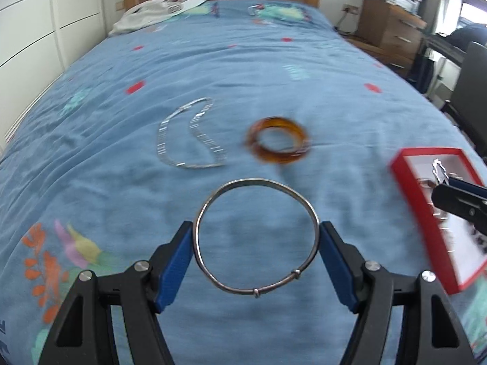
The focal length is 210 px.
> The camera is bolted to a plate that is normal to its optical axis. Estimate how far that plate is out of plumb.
About 55 degrees
